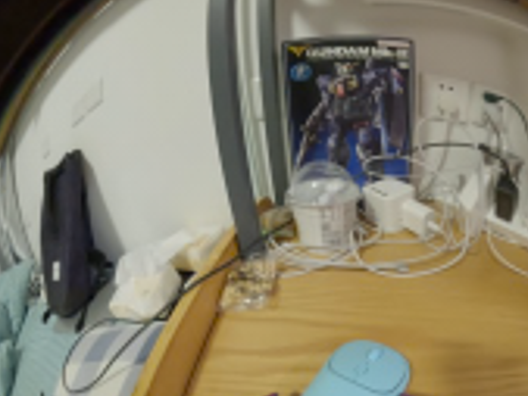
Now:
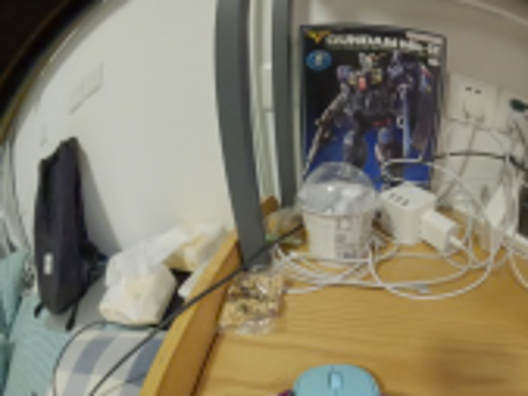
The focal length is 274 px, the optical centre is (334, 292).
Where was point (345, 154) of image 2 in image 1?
[329, 155]
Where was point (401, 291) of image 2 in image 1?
[382, 270]
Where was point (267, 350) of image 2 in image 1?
[262, 324]
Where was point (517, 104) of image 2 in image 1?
[489, 96]
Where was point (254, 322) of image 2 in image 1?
[251, 300]
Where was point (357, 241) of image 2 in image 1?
[341, 229]
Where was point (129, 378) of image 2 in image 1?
[138, 359]
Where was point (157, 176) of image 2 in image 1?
[160, 184]
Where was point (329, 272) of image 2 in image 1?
[317, 258]
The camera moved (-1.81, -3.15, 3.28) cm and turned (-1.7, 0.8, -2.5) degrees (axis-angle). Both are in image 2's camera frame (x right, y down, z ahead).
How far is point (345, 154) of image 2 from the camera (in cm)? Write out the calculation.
In image 1: (329, 155)
Lens distortion: too large to triangulate
Depth ≈ 34.7 cm
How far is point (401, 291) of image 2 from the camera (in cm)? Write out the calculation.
In image 1: (382, 270)
Lens distortion: small
With the camera's turn undone = (382, 270) rotated by (1.7, -0.8, 2.5) degrees = (379, 264)
Disparity in y = 264 − 291 = -27 px
Pixels from centre = 264 − 292 = -28 px
Depth = (focal length × move down − pixels from centre × move ahead) / disparity = (274 × (-3.15) − (-28) × 3.28) / (-27) = (-863.1 − (-91.84)) / (-27) = -771.26 / (-27) = 28.6 cm
